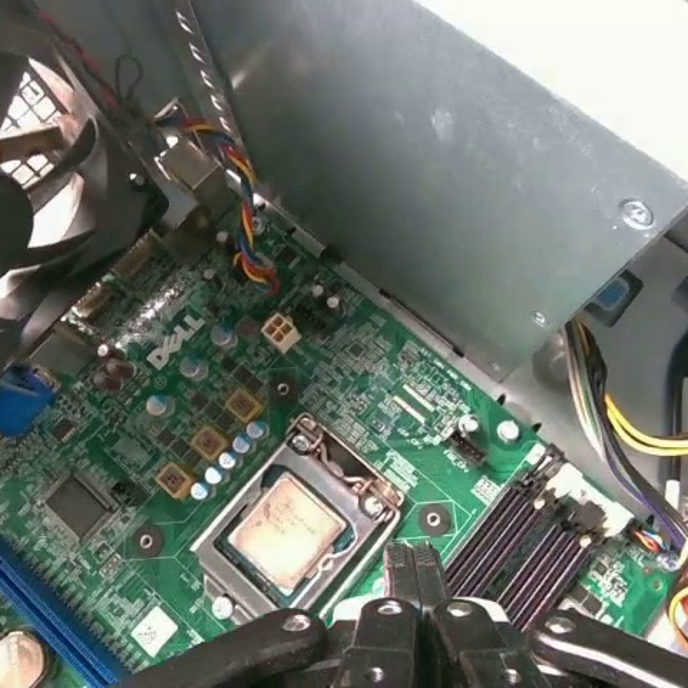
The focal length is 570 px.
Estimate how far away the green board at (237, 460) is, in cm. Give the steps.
Real span ≈ 16.1 cm
Endpoints: (94, 630), (373, 302)
Apparent span = √((373 − 94)² + (630 − 302)²) = 431 px
Depth = focal length × real span / apparent span = 570 × 16.1 / 431 = 21.3 cm
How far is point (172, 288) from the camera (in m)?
0.233
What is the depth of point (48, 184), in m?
0.166
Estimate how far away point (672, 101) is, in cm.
9.0
